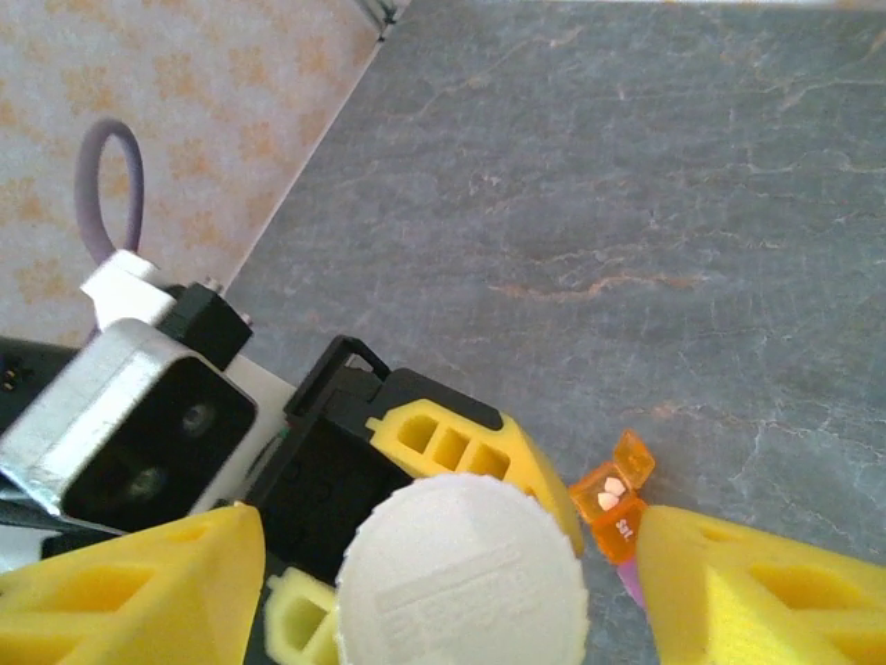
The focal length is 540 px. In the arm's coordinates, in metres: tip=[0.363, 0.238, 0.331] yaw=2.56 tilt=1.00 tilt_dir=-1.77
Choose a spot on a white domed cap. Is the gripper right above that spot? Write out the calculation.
White domed cap: at (460, 574)
Spot straight below the gripper: (450, 531)
Error right in the image ≈ 0.004 m
Error up in the image ≈ -0.007 m
Image right, in the arm's axes = (cos(yaw), sin(yaw)) = (cos(2.56), sin(2.56)) = (-0.836, 0.549)
Image up, in the arm's axes = (-sin(yaw), cos(yaw)) = (-0.549, -0.836)
Move = error right × image right + error up × image up = 0.004 × (-0.836, 0.549) + (-0.007) × (-0.549, -0.836) = (0.000, 0.008) m
Target = tip + move = (0.363, 0.238) + (0.000, 0.008) = (0.363, 0.246) m
Distance to move = √(0.000² + 0.008²) = 0.008 m
Lined up (within 0.02 m)? 0.008 < 0.02, so yes
